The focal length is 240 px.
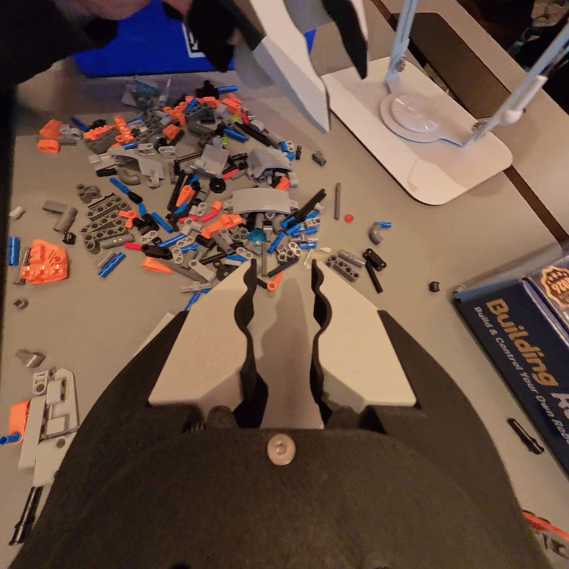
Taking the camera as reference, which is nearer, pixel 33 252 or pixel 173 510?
pixel 173 510

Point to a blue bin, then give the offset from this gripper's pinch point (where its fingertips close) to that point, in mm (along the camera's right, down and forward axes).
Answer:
[138, 46], offset (-154, -235, 98)

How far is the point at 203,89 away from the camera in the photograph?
0.884 ft

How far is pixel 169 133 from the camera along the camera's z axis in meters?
0.241

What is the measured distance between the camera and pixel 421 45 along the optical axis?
370mm

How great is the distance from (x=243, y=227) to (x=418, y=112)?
10.41 inches

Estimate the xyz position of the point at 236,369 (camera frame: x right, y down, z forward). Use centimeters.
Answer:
(-1.4, 2.5, 7.0)

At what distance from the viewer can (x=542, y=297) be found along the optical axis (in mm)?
155

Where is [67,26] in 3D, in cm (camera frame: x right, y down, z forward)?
(-14.0, -16.7, 15.5)

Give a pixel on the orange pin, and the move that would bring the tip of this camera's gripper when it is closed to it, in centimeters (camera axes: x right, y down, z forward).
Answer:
(275, 282), offset (-0.8, 1.4, 4.3)

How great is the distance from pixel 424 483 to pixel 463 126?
401 mm

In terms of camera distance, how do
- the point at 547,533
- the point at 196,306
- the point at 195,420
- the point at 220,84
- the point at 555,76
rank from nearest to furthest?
the point at 195,420, the point at 196,306, the point at 547,533, the point at 220,84, the point at 555,76

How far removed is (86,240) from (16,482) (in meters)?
0.159

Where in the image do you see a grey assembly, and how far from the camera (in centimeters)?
(49, 409), 15.2 centimeters

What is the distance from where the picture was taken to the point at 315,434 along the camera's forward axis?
5.2cm

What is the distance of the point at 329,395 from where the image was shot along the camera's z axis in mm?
72

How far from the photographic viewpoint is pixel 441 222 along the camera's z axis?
0.813 ft

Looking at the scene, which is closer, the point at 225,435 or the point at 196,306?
the point at 225,435

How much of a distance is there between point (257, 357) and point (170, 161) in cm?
20.9

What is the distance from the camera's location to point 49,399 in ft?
0.493
